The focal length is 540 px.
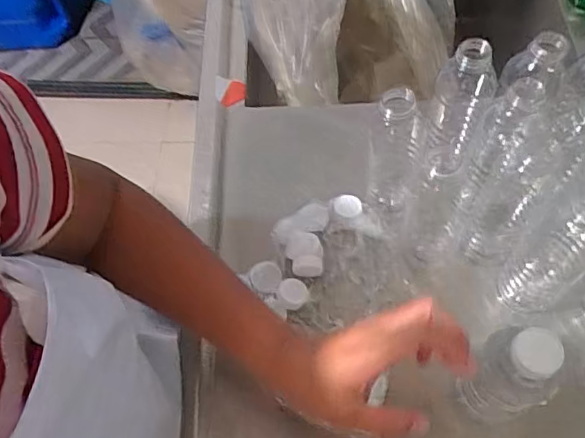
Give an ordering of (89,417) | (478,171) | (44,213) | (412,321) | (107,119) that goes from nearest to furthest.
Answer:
1. (89,417)
2. (44,213)
3. (412,321)
4. (478,171)
5. (107,119)

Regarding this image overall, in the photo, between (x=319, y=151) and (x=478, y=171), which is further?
(x=319, y=151)

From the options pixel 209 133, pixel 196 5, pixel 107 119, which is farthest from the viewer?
pixel 107 119

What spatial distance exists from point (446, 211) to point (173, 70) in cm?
117.6

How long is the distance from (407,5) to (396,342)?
0.711 metres

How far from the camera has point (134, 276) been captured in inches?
16.64

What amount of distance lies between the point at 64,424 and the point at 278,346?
0.536 ft

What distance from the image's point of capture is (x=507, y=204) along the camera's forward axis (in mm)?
543

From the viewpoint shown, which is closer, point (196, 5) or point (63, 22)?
point (196, 5)

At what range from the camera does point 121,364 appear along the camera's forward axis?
312mm

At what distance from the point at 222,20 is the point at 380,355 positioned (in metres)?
0.633

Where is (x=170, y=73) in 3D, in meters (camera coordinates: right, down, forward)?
(-0.361, -0.429, 1.581)

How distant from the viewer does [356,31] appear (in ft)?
3.357

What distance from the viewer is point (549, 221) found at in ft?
1.751

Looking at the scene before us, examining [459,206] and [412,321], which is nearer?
[412,321]

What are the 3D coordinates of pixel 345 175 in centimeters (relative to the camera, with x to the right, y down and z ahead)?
(6.1, -5.0, 61.3)

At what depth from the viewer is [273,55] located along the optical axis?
755 mm

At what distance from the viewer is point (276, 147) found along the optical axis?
0.658 meters

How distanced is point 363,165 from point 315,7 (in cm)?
27.3

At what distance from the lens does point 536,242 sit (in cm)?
53.7

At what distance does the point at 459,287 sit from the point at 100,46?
1.852m

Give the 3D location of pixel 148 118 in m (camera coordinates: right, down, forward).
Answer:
(-0.486, -0.341, 1.810)

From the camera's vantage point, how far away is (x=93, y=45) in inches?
79.52
